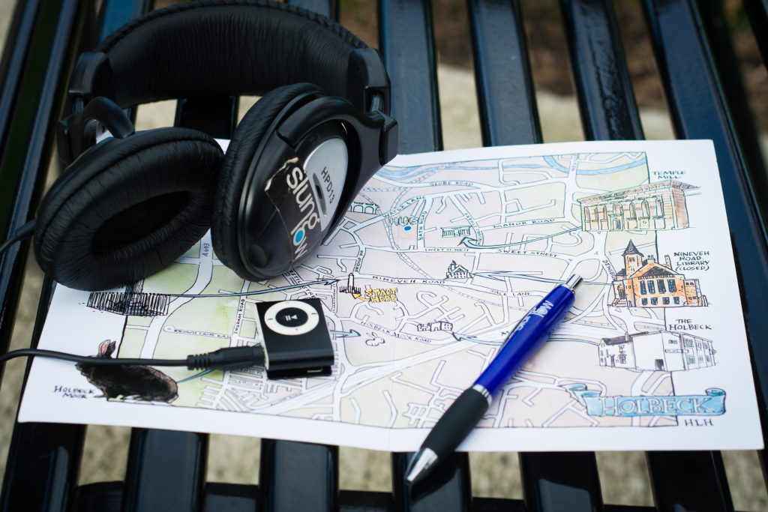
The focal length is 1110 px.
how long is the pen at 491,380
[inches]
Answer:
4.9in.
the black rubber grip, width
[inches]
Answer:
0.6in.
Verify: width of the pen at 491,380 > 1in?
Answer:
No.
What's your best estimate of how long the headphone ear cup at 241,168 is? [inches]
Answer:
3.2in.
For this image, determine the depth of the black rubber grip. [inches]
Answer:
19.9in.
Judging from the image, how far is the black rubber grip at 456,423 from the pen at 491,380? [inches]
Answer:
1.1in.
